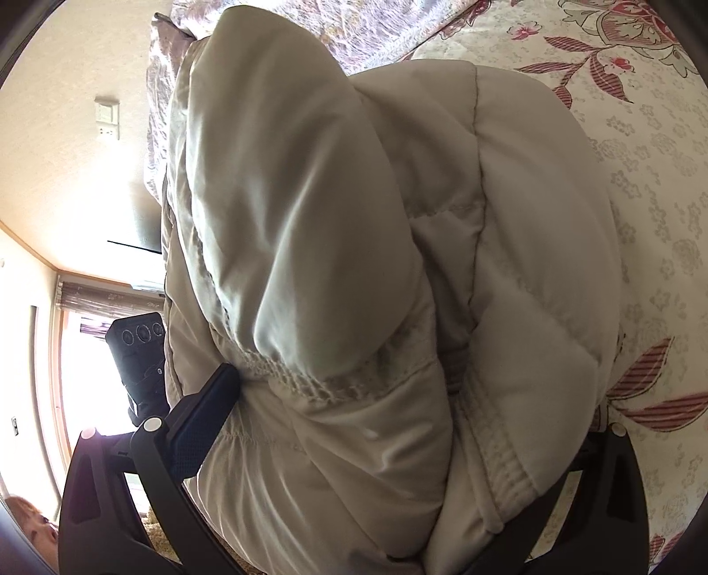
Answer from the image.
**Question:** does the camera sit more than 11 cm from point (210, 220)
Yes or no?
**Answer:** No.

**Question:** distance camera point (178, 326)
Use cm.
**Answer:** 11.2 cm.

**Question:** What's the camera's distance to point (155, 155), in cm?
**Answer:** 42.8 cm.

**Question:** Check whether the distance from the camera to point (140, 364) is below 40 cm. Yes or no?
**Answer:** Yes.

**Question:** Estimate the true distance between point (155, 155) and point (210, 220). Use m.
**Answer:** 0.595 m.

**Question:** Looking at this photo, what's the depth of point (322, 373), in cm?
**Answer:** 7.0 cm.

